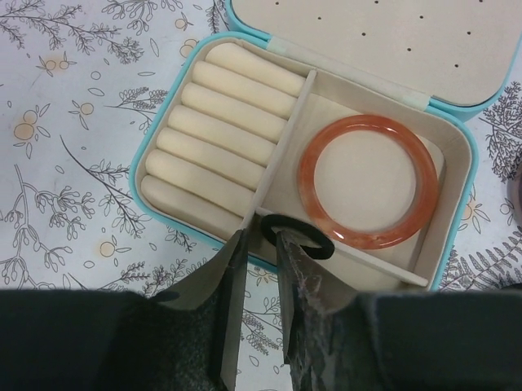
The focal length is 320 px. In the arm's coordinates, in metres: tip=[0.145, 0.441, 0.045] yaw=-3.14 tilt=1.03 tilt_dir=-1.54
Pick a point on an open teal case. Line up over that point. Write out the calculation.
Open teal case: at (140, 159)
Where the gripper would land: (263, 239)
Error right in the picture: about -0.061 m
Error up in the picture: about 0.039 m
Picture right, in the arm's axes = (cos(yaw), sin(yaw)) = (cos(-3.14), sin(-3.14)) = (-1.000, -0.002)
Picture up, in the arm's axes = (-sin(yaw), cos(yaw)) = (0.002, -1.000)
Move = error right * picture right + error up * picture up = -0.061 * (-1.000, -0.002) + 0.039 * (0.002, -1.000) = (0.061, -0.039) m
Target = tip + move = (0.145, 0.441) + (0.061, -0.039) = (0.206, 0.402) m
Distance to move = sqrt(0.061^2 + (-0.039)^2) = 0.072 m
Lined up before moving (within 0.02 m)? 0.072 >= 0.02, so no
